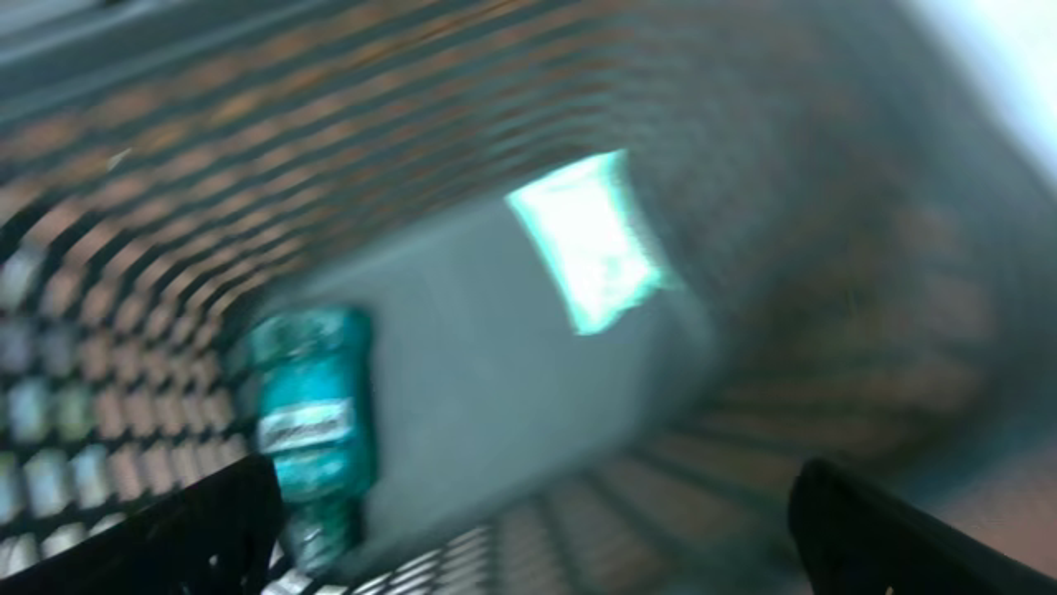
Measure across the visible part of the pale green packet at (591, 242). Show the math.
True size ≈ 8.7 cm
Edge pixels: (547, 266), (639, 218)
Size in pixels = √((639 - 547)² + (266 - 218)²) = 104 px
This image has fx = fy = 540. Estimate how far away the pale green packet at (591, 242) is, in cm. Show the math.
Depth = focal length × true size / size in pixels = 540 × 8.7 / 104 = 45.2 cm
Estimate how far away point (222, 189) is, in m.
0.292
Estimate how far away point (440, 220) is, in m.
0.435
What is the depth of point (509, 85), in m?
0.316
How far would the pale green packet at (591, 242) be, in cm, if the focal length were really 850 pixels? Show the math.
Depth = focal length × true size / size in pixels = 850 × 8.7 / 104 = 71.1 cm
